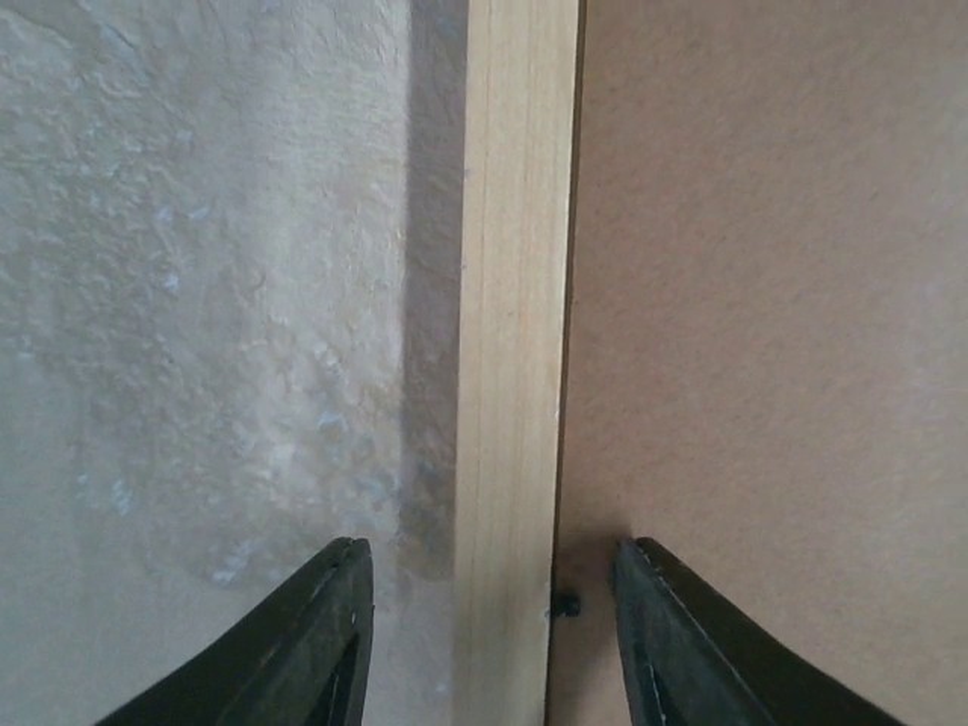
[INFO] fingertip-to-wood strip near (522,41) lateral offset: Right: 4 millimeters.
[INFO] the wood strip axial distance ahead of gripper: 25 millimeters.
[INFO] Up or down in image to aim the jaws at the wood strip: Up.
